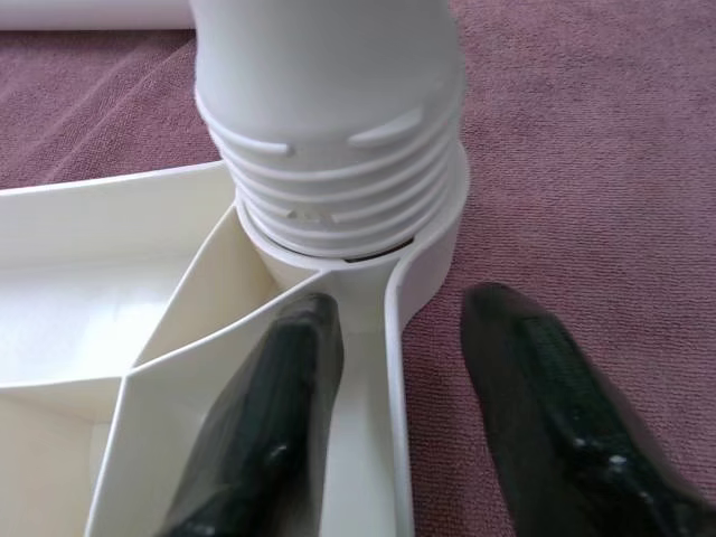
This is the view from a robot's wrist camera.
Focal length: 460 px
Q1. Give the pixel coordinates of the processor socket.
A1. no processor socket visible

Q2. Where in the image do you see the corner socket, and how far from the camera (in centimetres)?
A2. (435,241), 10.9 cm

